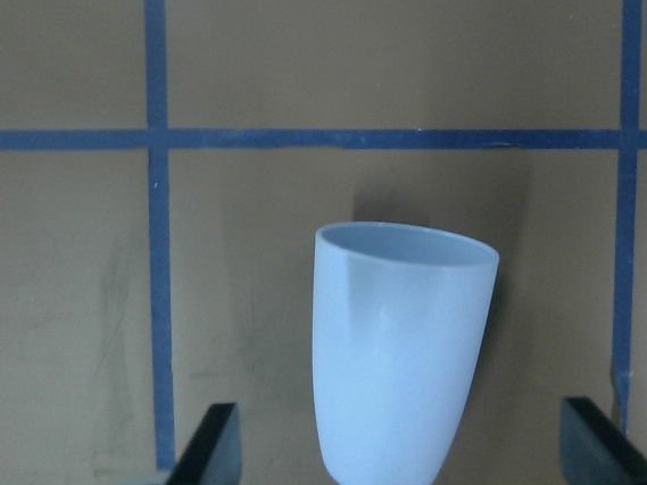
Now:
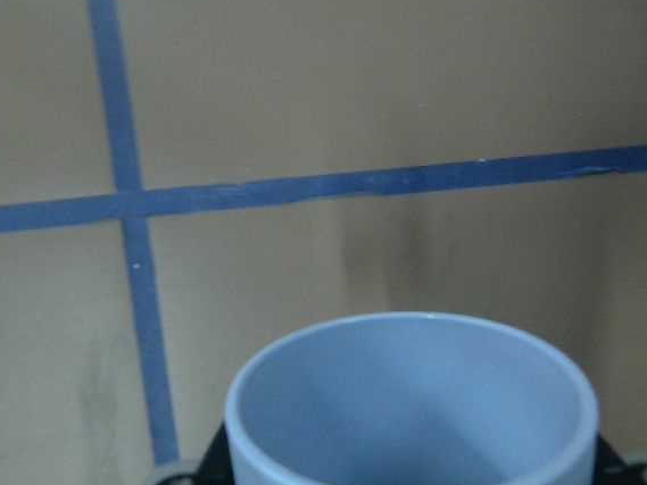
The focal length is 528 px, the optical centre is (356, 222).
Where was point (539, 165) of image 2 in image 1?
[461, 137]
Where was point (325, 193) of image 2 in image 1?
[302, 143]
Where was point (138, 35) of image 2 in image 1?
[175, 15]
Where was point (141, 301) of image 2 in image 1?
[156, 212]
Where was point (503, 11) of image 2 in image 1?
[442, 23]
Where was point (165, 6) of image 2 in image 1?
out of view
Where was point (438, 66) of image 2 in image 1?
[392, 58]
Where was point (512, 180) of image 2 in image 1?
[440, 146]
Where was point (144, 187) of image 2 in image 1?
[169, 127]
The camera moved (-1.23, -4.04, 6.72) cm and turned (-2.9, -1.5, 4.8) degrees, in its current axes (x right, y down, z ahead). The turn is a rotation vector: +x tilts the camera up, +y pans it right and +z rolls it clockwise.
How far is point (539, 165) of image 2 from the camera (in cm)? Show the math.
Match in image 1: (461, 137)
Lens distortion: small
Corrected for the turn = (461, 137) rotated by (2.9, 1.5, -4.8) degrees = (468, 100)
Disparity in x = 468 - 539 = -71 px
Pixels from centre = 468 - 356 = 112 px
Depth = (focal length · move right - pixels from centre · move ahead) / disparity = (528 · (-1.23) - 112 · 6.72) / (-71) = (-649.44 - 752.64) / (-71) = -1402.08 / (-71) = 19.7 cm
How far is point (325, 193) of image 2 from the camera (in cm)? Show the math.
Match in image 1: (302, 143)
Lens distortion: small
Corrected for the turn = (302, 143) rotated by (2.9, 1.5, -4.8) degrees = (308, 120)
Disparity in y = 120 - 193 = -73 px
Pixels from centre = 120 - 222 = -102 px
Depth = (focal length · move down - pixels from centre · move ahead) / disparity = (528 · (-4.04) - (-102) · 6.72) / (-73) = (-2133.12 - (-685.44)) / (-73) = -1447.68 / (-73) = 19.8 cm
